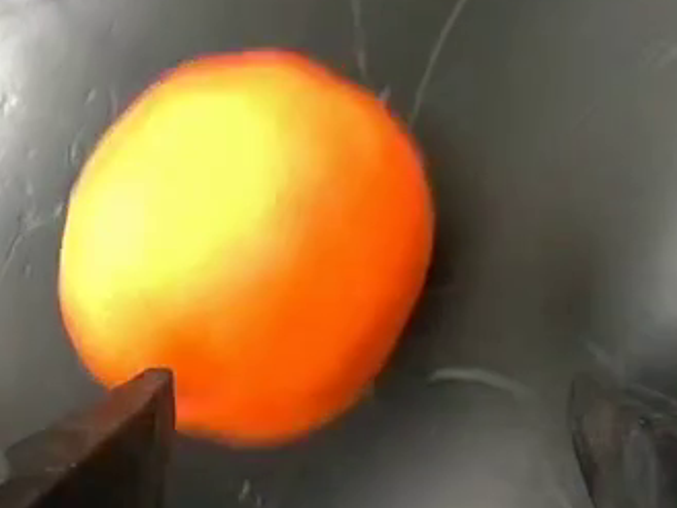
Say how far the surface at <225, 54> is from the surface at <233, 103>.
a: 0.059 m
b: 0.087 m
a: 0.059 m
What depth would a depth sensor at the camera report for the surface at <112, 420>?
a: 0.036 m
b: 0.024 m
c: 0.082 m
d: 0.055 m
c: 0.082 m
Looking from the camera, how much further away is the surface at <455, 42> than the surface at <233, 103>?
a: 0.058 m
b: 0.031 m
c: 0.110 m
d: 0.016 m
b: 0.031 m
Let me check the distance from the surface at <169, 385> to the surface at <112, 420>.
0.019 m
How far off is the surface at <124, 406> from whoever took this picture?
a: 0.020 m
b: 0.087 m
c: 0.032 m
d: 0.053 m
b: 0.087 m
From this vantage point, how far off is the surface at <169, 385>?
a: 0.032 m
b: 0.101 m
c: 0.056 m
b: 0.101 m
What's the camera depth reading for the surface at <225, 54>?
a: 0.122 m
b: 0.179 m
b: 0.179 m
